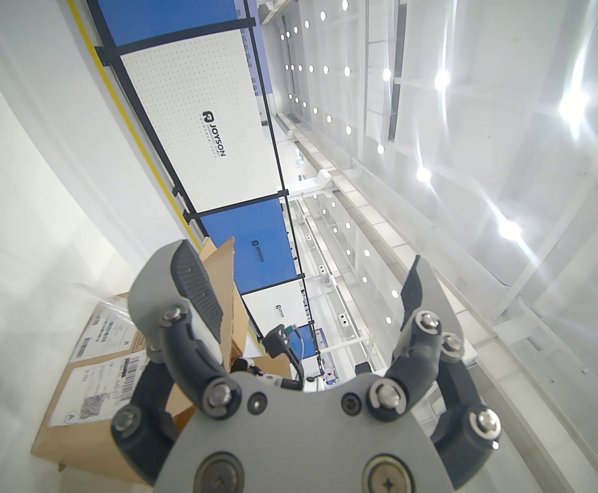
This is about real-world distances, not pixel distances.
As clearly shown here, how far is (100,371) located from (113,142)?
191.2 cm

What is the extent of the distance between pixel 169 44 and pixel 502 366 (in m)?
7.33

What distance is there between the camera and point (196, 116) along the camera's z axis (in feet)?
6.45

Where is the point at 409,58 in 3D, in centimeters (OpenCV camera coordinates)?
(221.7, -404.0, 452.7)

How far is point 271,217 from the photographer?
283.3cm

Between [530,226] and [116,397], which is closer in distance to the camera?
[116,397]

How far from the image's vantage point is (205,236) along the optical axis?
109.90 inches

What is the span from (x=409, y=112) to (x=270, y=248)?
4.69 meters

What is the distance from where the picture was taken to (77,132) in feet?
3.89

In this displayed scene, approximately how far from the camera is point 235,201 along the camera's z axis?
2.58 m

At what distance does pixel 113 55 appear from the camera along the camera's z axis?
1.54 m

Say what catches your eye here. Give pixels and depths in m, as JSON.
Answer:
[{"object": "box", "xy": [107, 355], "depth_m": 0.265}]

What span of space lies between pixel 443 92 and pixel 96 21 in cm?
519.0

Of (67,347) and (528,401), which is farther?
(528,401)

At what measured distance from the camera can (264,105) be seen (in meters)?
2.05

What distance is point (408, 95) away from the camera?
4925mm

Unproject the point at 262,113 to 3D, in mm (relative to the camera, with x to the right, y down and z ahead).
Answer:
(-401, -1267, 2089)

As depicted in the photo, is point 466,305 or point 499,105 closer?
point 499,105
